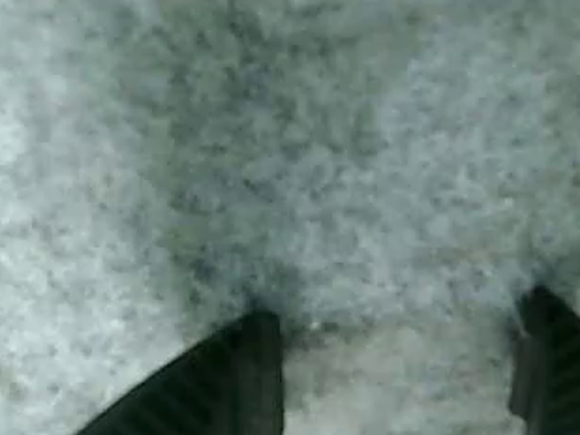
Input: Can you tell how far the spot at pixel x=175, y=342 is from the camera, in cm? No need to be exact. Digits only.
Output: 15
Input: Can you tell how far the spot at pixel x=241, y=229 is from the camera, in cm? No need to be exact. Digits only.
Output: 14
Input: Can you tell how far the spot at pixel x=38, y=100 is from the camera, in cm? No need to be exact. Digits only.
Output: 13
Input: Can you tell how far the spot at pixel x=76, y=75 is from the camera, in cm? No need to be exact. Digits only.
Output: 12
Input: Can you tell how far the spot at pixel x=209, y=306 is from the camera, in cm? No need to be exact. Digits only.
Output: 15
